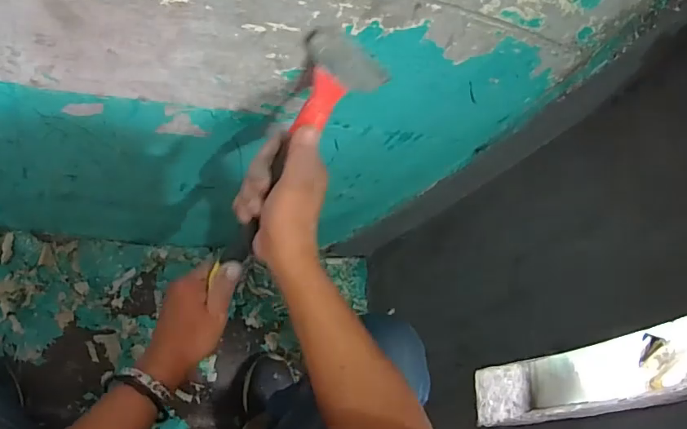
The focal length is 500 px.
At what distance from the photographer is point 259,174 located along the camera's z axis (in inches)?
17.70

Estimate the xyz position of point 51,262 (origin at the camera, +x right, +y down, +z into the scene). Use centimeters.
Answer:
(-50.9, 10.2, 78.1)

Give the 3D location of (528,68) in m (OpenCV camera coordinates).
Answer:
(0.200, -0.145, 0.490)

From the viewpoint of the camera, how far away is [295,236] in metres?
0.436

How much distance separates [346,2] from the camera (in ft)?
1.198

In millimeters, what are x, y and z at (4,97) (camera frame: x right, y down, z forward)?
(-329, -107, 400)

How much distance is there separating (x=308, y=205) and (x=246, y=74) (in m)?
0.131

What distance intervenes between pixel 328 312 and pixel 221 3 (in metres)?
0.272

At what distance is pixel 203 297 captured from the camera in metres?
0.469

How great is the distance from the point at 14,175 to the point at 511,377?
81.2cm

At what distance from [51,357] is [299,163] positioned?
61.5 cm

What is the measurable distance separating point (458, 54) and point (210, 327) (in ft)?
1.140

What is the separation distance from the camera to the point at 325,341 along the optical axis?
0.432 metres

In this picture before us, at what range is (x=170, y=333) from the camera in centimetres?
45.2

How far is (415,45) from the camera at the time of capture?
428 mm

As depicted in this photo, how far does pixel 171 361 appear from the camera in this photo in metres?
0.439

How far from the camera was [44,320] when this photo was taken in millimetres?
744
